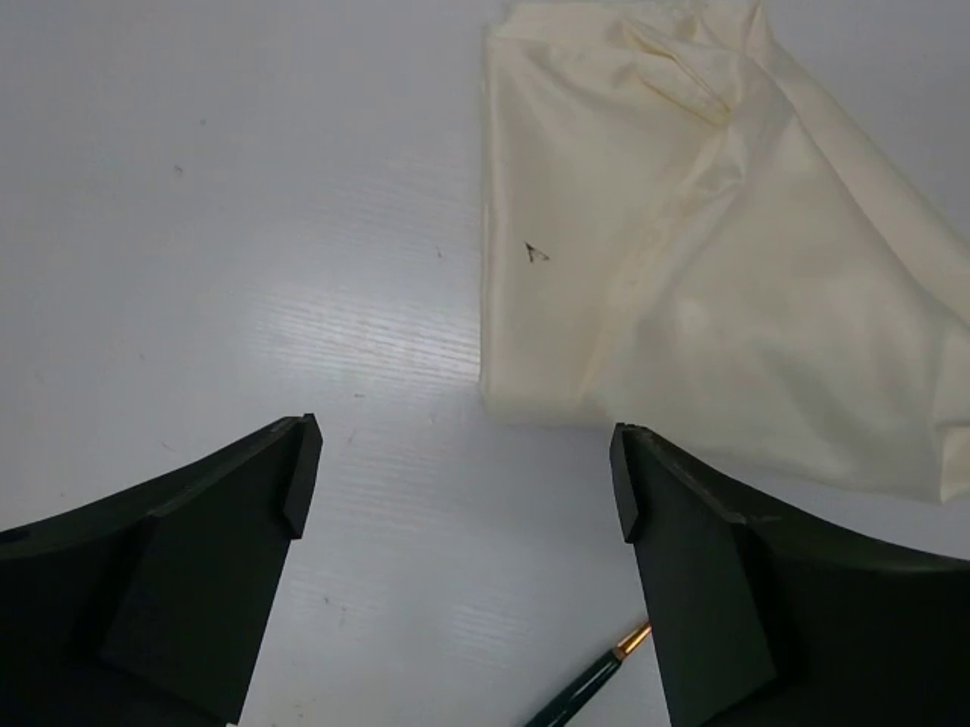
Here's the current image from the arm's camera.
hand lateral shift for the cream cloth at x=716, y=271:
Right: 12.9 centimeters.
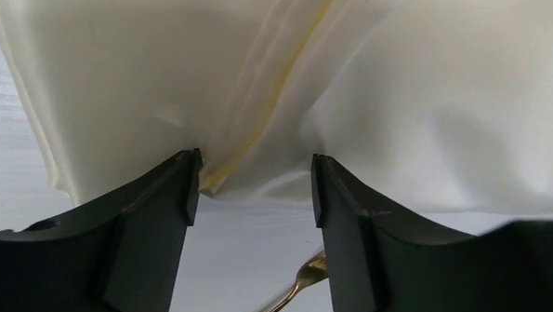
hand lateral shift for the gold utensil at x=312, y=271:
Right: 3.2 centimeters.
